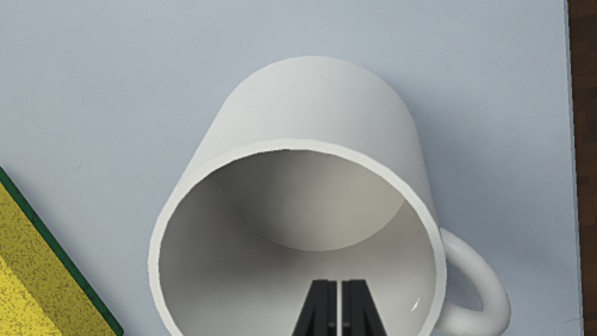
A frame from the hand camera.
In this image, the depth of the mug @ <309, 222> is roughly 12 in.
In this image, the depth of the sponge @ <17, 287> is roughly 11 in.
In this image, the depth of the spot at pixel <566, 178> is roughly 12 in.
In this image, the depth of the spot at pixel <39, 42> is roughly 12 in.
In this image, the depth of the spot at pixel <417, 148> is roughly 10 in.
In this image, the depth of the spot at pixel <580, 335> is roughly 13 in.
